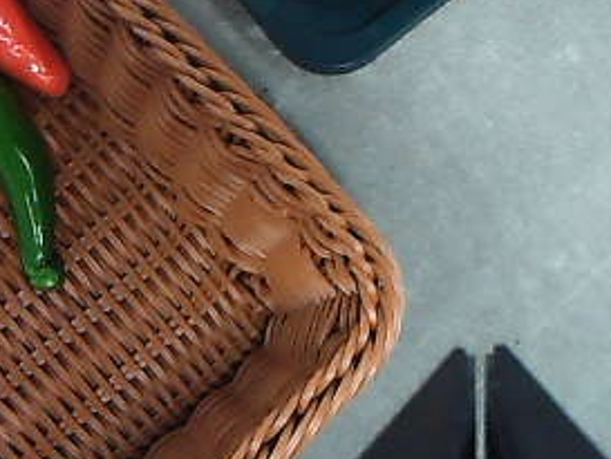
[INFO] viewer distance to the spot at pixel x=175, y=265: 38 centimeters
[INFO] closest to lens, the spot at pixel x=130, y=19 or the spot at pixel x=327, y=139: the spot at pixel x=130, y=19
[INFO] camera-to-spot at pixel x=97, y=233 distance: 38 centimeters
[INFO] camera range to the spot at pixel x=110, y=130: 38 centimeters
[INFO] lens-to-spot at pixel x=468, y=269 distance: 38 centimeters
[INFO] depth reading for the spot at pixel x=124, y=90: 36 centimeters
